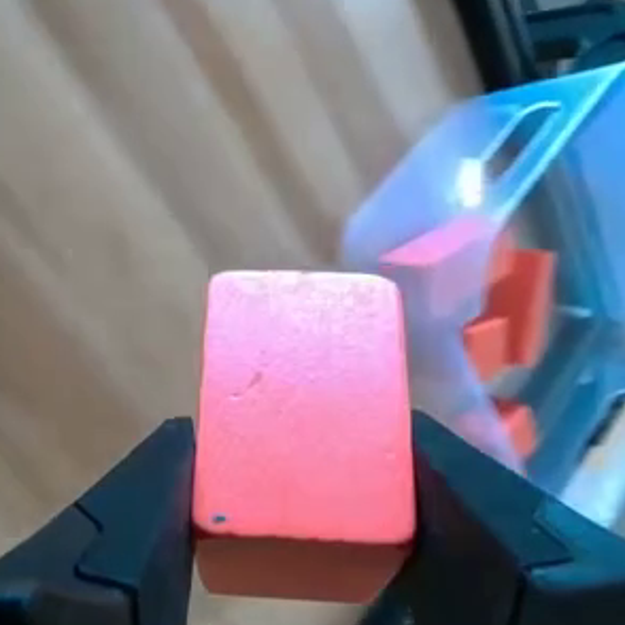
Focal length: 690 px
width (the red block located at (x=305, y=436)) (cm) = 3
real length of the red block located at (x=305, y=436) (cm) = 5
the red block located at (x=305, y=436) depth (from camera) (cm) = 9
